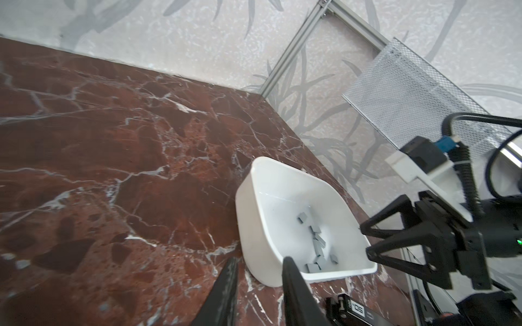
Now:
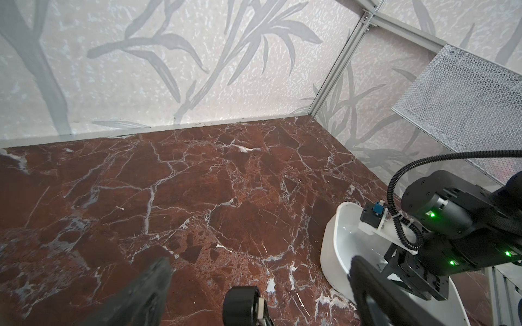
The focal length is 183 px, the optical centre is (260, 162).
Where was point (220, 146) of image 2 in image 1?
[147, 96]
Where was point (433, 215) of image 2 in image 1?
moved
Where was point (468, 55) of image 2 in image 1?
[403, 56]
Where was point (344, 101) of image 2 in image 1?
[296, 86]
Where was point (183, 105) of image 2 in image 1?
[81, 18]
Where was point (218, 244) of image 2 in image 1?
[130, 235]
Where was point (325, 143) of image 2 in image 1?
[277, 125]
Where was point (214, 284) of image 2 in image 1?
[115, 308]
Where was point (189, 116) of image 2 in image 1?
[93, 44]
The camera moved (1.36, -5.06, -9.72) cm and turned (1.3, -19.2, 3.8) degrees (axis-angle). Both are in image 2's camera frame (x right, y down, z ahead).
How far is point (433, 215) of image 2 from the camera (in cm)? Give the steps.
Match in image 1: it moved, so can't triangulate
Depth by eye ≈ 23.8 cm
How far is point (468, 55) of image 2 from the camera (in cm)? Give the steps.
Match in image 1: (403, 56)
Lens distortion: small, but non-square pixels can throw off triangulation
Depth by eye ≈ 47.8 cm
